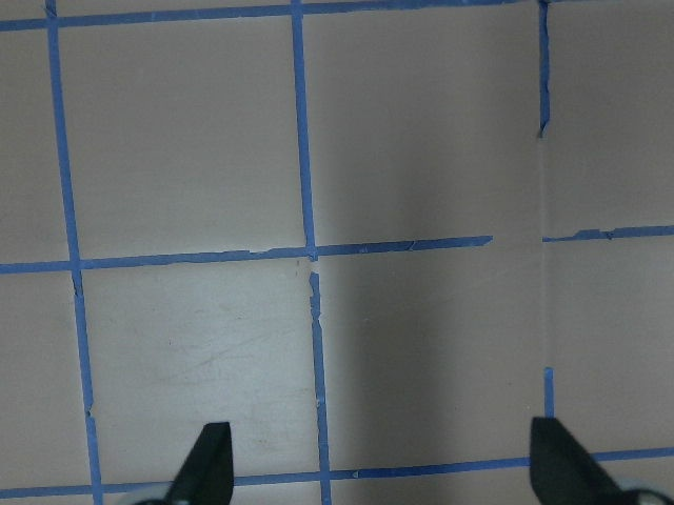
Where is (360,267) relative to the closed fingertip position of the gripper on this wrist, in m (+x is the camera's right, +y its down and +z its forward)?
(0.009, -0.044, 0.343)

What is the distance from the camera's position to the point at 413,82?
48.9cm

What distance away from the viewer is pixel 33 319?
50.1 cm

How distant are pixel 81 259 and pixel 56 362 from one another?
0.11 meters

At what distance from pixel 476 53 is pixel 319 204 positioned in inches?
8.58

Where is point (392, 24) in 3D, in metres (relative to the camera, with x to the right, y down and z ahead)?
(0.052, -0.228, 0.484)

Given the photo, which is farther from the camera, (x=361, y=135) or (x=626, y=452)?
(x=626, y=452)

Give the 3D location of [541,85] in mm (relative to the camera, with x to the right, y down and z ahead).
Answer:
(203, -170, 492)

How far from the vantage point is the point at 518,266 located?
0.51 m

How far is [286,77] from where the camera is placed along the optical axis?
0.49 meters

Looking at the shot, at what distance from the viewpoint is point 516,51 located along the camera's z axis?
0.49 m

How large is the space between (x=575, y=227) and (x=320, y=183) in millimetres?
267

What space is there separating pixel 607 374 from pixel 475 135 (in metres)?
0.29

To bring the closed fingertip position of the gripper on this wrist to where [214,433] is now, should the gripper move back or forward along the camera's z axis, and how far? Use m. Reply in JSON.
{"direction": "back", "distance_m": 0.024}

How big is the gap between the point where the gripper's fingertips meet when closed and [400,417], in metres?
0.38

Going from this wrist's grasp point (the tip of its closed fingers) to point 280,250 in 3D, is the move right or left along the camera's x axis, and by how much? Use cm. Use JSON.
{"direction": "left", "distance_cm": 7.3}

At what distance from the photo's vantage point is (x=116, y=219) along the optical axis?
495 millimetres

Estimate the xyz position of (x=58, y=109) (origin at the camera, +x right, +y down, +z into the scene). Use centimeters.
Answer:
(-28.0, -14.4, 48.5)

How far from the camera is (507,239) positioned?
504 millimetres

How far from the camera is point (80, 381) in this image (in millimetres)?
507

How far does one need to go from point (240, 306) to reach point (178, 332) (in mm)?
70

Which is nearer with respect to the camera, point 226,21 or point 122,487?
point 226,21

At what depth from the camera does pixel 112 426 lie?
51.2 cm

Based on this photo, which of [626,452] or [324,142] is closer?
[324,142]

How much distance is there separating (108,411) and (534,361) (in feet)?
1.48
